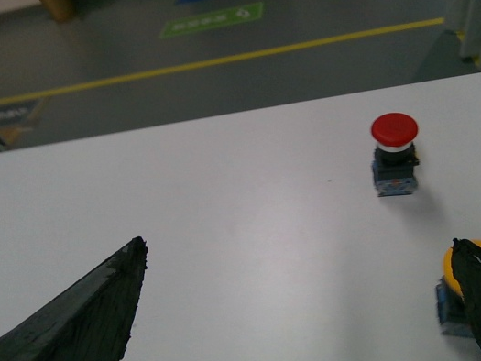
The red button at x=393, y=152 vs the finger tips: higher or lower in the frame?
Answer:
higher
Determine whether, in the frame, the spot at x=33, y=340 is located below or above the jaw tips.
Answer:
below
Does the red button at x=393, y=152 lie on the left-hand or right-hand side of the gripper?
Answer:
right
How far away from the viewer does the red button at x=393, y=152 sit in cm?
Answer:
30.1
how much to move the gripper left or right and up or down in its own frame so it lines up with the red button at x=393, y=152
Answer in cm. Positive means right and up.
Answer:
9.9, -7.0
